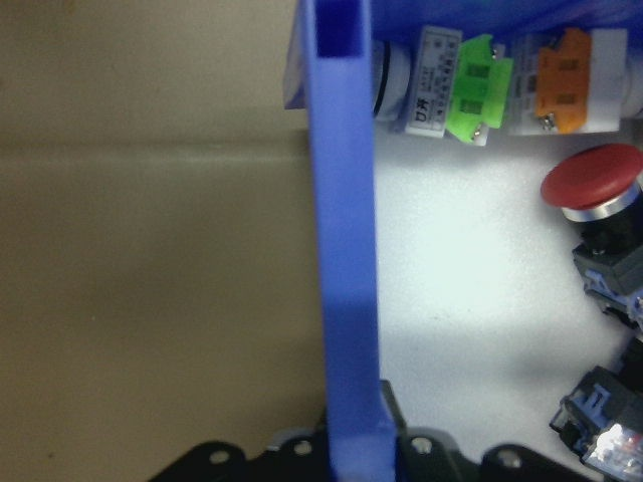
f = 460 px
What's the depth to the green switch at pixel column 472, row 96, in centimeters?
20.1

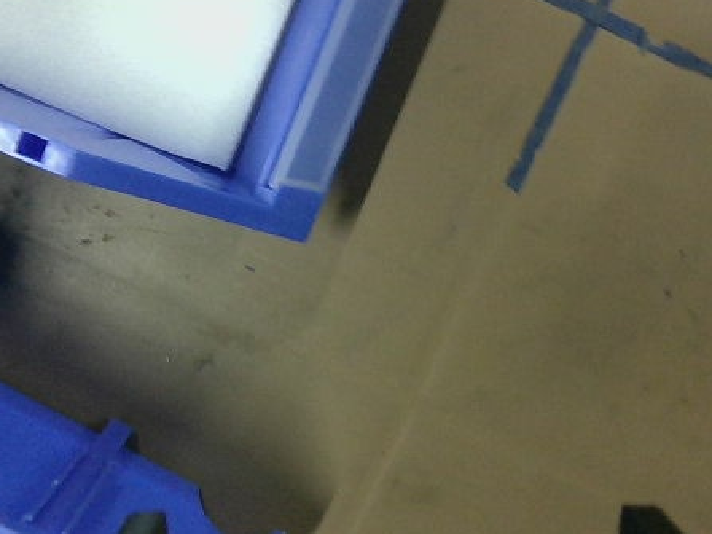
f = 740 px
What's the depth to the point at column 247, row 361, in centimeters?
42.7

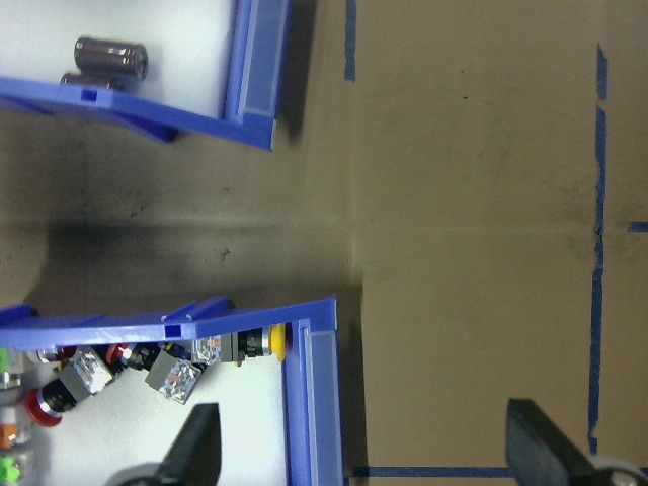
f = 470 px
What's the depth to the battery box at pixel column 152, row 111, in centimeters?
31.9

